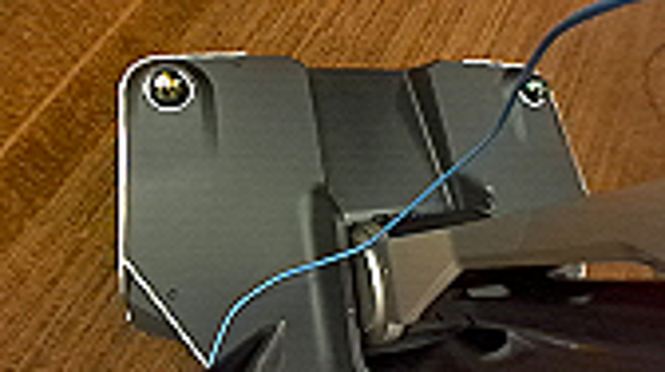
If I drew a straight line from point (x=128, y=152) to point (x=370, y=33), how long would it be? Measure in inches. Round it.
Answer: 24 inches.
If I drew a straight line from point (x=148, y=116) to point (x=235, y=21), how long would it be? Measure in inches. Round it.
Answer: 16 inches.
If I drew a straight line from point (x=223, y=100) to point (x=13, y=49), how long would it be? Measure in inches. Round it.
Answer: 18 inches.
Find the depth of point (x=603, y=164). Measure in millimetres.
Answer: 971 millimetres.
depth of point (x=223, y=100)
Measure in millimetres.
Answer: 443 millimetres.
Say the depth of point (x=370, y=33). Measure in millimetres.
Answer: 821 millimetres.
